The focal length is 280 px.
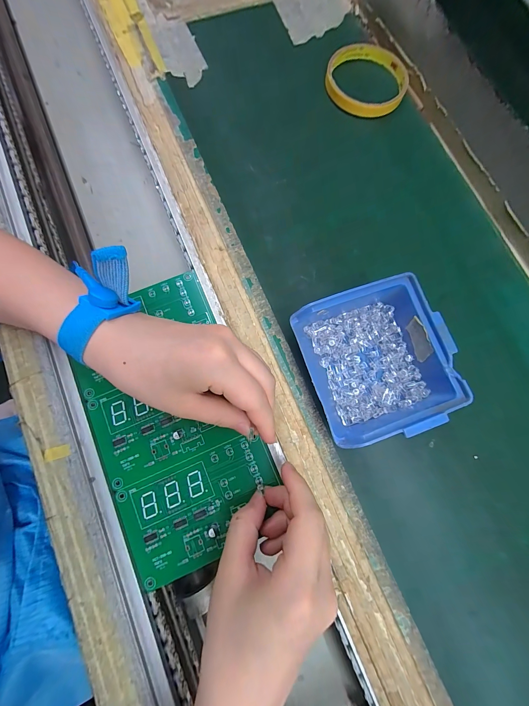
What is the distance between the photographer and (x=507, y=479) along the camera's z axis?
0.224m

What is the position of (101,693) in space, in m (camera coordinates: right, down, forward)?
(-0.109, 0.228, 0.188)

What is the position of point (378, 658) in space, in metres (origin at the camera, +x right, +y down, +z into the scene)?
(0.079, 0.212, 0.196)

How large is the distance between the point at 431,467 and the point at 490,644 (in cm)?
12.2

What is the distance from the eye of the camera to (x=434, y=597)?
20.5 cm

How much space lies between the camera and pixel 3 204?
0.846 ft

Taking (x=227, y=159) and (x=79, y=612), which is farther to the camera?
(x=227, y=159)

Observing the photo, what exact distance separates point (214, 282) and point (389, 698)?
33.0 cm

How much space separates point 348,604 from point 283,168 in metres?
0.370

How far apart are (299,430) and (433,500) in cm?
11.8

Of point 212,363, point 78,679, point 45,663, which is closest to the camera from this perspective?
point 212,363

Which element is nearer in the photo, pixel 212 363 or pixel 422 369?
pixel 212 363

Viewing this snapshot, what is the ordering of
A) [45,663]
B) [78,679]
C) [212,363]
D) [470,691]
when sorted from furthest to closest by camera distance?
[78,679]
[45,663]
[470,691]
[212,363]

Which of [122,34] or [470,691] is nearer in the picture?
[470,691]

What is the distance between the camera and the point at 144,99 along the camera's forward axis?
0.922ft

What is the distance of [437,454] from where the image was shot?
0.746 ft

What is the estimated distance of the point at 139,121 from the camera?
0.284m

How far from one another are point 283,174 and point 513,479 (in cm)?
32.9

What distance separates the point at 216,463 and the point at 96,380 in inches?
4.83

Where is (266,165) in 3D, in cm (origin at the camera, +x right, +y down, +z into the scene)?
(0.2, -18.2, 27.4)

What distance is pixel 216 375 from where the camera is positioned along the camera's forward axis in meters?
0.161

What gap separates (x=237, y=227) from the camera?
0.254 metres

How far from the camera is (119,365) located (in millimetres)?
167
